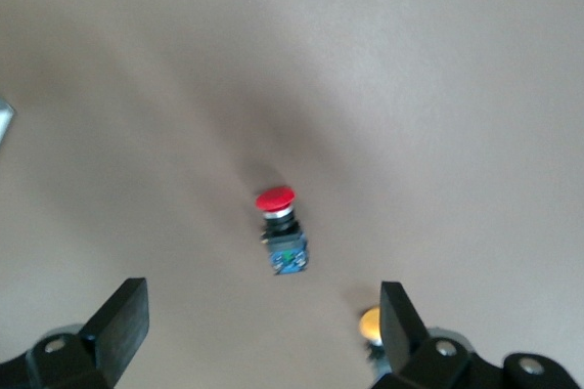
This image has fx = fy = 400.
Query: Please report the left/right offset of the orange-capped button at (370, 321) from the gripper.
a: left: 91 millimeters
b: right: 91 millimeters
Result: b
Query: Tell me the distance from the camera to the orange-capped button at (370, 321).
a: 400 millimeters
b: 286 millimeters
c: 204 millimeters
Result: a
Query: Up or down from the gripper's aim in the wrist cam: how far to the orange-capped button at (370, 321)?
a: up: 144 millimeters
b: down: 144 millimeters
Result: b
